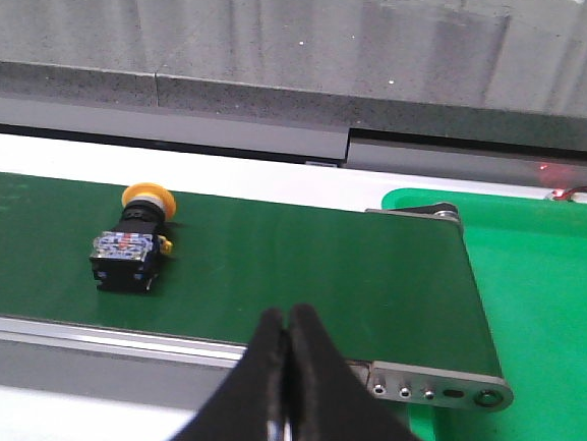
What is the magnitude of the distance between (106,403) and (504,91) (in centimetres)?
51.6

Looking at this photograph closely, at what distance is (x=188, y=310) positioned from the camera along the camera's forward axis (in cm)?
31.6

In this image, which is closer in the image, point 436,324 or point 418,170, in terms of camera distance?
point 436,324

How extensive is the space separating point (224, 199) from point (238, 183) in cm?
14.8

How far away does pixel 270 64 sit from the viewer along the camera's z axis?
0.601m

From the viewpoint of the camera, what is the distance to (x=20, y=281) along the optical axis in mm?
324

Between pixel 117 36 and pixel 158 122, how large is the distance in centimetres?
15.2

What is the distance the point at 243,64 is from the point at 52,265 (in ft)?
1.149

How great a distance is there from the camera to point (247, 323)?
12.21 inches

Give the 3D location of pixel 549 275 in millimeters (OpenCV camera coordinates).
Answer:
(237, 51, 471)

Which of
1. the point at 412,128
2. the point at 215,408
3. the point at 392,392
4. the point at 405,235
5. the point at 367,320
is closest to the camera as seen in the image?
the point at 215,408

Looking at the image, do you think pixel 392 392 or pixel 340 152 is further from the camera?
pixel 340 152

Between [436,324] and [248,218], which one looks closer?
[436,324]

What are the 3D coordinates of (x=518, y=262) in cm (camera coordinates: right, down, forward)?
(21.3, 3.9, 48.3)

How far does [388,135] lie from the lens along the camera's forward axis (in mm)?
586

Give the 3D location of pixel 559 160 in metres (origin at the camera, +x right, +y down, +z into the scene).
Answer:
(0.301, -0.068, 0.577)

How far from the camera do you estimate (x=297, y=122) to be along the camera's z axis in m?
0.570

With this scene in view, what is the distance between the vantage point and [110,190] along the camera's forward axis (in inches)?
16.22

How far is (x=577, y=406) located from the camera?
35.6 cm

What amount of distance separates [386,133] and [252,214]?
251 millimetres

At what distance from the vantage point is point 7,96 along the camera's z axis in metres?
0.587

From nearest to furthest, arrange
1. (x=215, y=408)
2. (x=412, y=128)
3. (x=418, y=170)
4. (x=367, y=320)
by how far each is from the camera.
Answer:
1. (x=215, y=408)
2. (x=367, y=320)
3. (x=412, y=128)
4. (x=418, y=170)

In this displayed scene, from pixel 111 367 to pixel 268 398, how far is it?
287 millimetres
